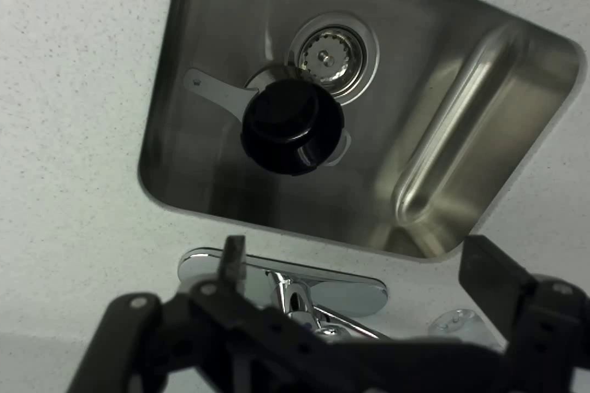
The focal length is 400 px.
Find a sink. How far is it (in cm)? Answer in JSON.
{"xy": [348, 198], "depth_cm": 59.8}
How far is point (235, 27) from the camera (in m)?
0.464
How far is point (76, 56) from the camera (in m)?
0.315
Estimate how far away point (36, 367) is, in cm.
43.7
